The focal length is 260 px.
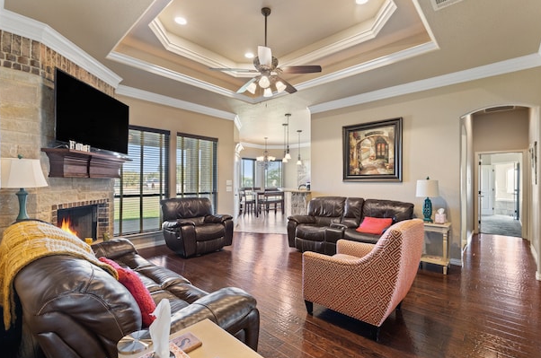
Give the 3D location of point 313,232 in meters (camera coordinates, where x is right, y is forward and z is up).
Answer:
(0.75, 4.55, -0.95)

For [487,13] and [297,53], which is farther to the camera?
[297,53]

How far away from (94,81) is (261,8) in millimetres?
2730

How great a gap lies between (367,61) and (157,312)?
4238 millimetres

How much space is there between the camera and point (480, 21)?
2.72 metres

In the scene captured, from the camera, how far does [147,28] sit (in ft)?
11.3

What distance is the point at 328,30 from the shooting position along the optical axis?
12.2 ft

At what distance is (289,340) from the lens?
2160 mm

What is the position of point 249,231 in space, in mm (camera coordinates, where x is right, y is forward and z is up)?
(-534, 6678, -1363)

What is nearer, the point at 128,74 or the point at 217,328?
the point at 217,328

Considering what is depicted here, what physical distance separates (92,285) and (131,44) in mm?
3956

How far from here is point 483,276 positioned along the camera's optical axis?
3.50 m

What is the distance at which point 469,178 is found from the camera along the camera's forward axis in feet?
19.0

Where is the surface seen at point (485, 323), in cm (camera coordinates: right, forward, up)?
(201, 236, -135)

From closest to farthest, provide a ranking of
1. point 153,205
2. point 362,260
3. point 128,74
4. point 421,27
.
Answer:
1. point 362,260
2. point 421,27
3. point 128,74
4. point 153,205

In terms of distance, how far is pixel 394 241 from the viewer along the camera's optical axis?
192 cm

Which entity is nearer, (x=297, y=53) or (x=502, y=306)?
(x=502, y=306)

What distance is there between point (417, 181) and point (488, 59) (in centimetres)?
187

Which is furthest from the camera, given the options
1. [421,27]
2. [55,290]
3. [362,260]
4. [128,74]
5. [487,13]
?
[128,74]

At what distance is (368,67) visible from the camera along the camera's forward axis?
155 inches

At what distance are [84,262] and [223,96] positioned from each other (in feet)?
14.7

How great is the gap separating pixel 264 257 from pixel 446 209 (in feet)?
10.1

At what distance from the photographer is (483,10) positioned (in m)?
2.54
